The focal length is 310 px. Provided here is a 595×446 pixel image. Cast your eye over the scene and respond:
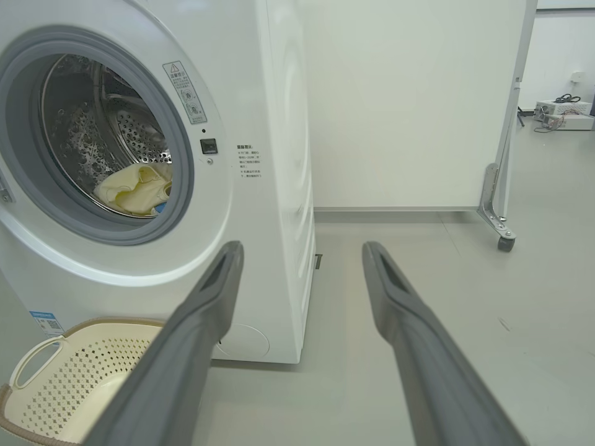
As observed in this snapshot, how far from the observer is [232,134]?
415 mm

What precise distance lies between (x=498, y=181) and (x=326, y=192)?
59.8cm

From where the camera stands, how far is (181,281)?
537 millimetres

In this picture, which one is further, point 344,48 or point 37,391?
point 344,48

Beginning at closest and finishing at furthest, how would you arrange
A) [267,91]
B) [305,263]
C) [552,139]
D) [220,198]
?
[267,91], [220,198], [305,263], [552,139]

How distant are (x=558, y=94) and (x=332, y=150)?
11.537 feet

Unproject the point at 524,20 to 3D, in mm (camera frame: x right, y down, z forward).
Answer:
(643, -575, 880)

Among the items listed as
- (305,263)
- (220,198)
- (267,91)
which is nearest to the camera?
(267,91)

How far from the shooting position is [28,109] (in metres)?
0.50

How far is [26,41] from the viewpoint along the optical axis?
1.336 feet

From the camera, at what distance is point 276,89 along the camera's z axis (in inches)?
16.80

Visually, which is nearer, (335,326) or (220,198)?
(220,198)

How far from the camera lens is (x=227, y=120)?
409 mm

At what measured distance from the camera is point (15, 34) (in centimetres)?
40.6

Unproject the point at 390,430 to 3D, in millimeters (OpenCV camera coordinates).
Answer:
(167, 372, 511)

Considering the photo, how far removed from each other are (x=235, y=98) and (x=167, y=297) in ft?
1.25

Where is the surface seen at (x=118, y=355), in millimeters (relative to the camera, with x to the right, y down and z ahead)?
(-389, 286, 621)

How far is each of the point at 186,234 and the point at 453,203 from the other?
38.20 inches

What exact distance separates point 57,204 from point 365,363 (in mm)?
691

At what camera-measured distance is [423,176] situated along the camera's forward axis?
1.09 metres

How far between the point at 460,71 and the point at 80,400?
4.267 feet

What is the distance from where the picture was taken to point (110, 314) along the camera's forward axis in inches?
23.81
